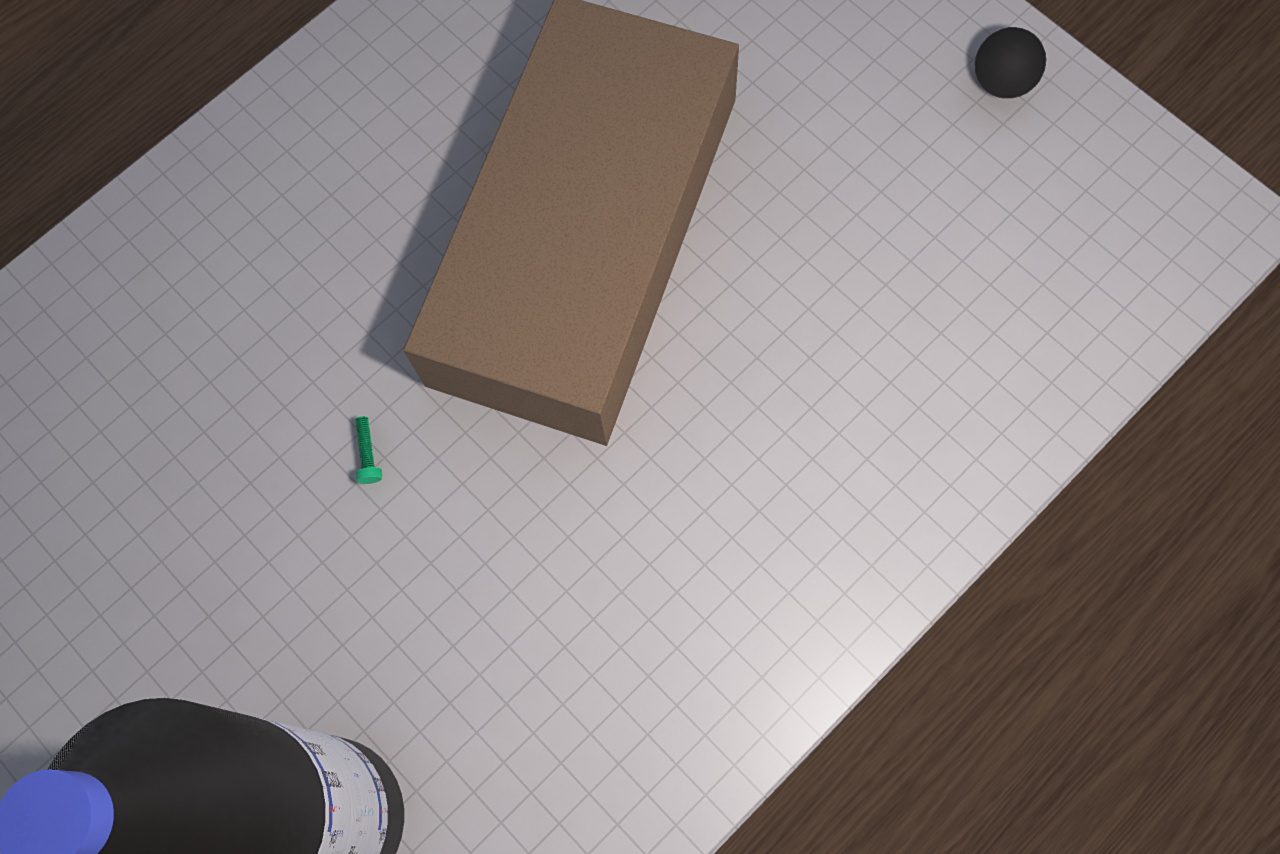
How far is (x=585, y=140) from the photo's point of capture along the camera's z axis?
0.73 metres

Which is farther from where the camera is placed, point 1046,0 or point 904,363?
point 1046,0

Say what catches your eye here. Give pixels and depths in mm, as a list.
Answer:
- box [576, 219]: 712 mm

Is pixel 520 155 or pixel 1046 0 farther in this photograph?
pixel 1046 0

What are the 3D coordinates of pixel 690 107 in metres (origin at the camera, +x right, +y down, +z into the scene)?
(0.029, -0.186, 0.731)

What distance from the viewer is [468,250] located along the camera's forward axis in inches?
27.92

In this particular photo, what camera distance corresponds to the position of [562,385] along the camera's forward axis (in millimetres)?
683

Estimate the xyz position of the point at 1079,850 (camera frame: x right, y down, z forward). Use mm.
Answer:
(480, 463, 1369)

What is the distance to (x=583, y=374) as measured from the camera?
684 millimetres

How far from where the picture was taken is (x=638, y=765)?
682 millimetres

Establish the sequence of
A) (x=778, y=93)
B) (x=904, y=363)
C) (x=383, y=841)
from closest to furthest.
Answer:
(x=383, y=841) → (x=904, y=363) → (x=778, y=93)

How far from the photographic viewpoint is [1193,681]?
141.9cm

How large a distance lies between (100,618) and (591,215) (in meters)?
0.36

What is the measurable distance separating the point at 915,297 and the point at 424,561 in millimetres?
332

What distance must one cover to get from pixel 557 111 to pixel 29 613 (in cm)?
42.1

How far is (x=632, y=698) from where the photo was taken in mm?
693

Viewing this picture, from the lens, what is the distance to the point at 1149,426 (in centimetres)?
151.0

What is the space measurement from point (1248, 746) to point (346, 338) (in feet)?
3.74
